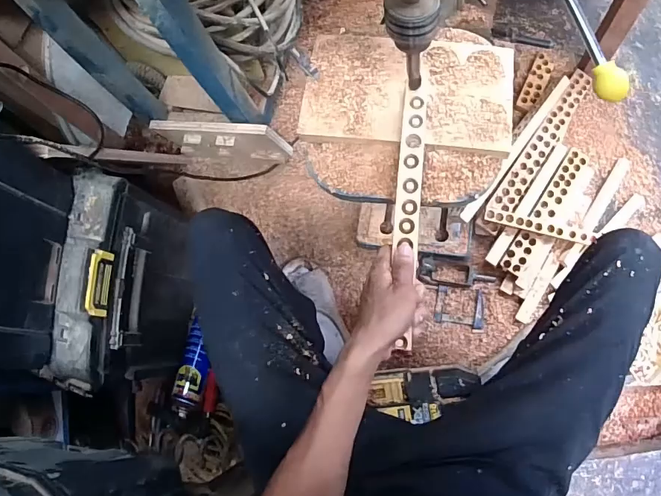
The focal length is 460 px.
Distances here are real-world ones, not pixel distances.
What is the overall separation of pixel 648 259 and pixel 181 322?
31.64 inches

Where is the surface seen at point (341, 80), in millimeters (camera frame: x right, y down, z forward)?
(8, -199, 527)

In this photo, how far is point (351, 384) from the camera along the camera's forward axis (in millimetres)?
413

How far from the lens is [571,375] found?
0.444 meters

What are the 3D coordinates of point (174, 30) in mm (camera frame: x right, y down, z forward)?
(-251, -308, 605)

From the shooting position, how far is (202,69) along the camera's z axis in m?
0.721

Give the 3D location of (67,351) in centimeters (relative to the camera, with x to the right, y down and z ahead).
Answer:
(-40.8, 16.4, 60.3)

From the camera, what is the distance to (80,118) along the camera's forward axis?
941mm

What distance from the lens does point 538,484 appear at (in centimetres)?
43.9

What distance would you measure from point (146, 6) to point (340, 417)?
22.44 inches

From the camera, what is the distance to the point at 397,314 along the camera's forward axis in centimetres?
42.9

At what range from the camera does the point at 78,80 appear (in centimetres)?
90.3

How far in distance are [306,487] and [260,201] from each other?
0.723 metres

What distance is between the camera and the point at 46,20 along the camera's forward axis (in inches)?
23.22

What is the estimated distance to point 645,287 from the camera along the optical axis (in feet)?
1.499
